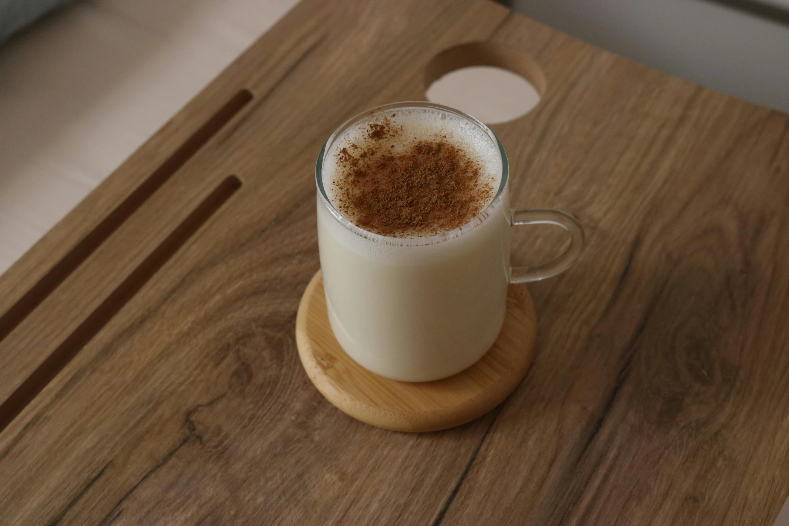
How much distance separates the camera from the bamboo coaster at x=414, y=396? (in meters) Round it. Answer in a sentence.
Seen from the camera, the bamboo coaster at x=414, y=396 lies at a depth of 0.53 meters.
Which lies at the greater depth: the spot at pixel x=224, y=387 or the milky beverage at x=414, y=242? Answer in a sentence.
Seen from the camera, of the spot at pixel x=224, y=387 and the milky beverage at x=414, y=242 the further one is the spot at pixel x=224, y=387.
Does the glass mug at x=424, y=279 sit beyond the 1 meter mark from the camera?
No.
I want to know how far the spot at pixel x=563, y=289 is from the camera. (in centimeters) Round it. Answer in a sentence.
The spot at pixel x=563, y=289 sits 58 centimeters from the camera.
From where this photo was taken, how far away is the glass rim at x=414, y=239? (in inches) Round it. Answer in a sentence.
Looking through the camera, the glass rim at x=414, y=239 is about 18 inches away.
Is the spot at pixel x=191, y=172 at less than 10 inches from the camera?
No.
